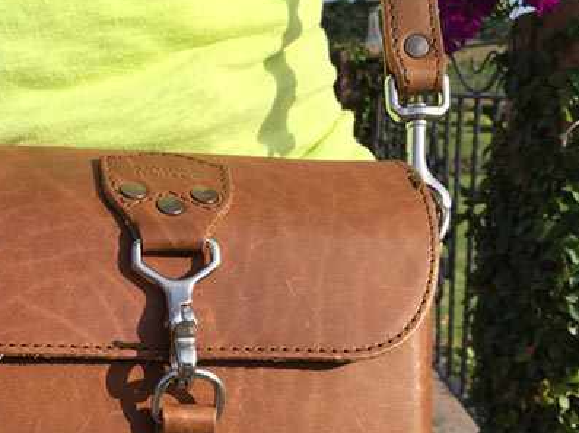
Prompt: The silver swivel clasp at (181, 327) is how far from the camera? In metres, please. Just the number.
Response: 0.550

Prompt: Using depth, how far is the d-ring hardware at (175, 378) from the leather flap at (85, 283)? In metres, please. Just the number.
Response: 0.055

Prompt: What's the as-the-crow-flies distance from the silver swivel clasp at (181, 327) to the spot at pixel (29, 184)? In metres, please. Just the number.
Response: 0.088

Prompt: does the d-ring hardware at (175, 378) sit further than 0.8 meters away from the lens
Answer yes or no.
Response: no

Prompt: What's the z-distance of the leather flap from the camera? In metres, please. Just the number.
Response: 0.559

Prompt: In three-dimensional space, how far apart are the spot at pixel (344, 357) and the spot at pixel (131, 413)? In metres, please. Just the number.
Response: 0.095

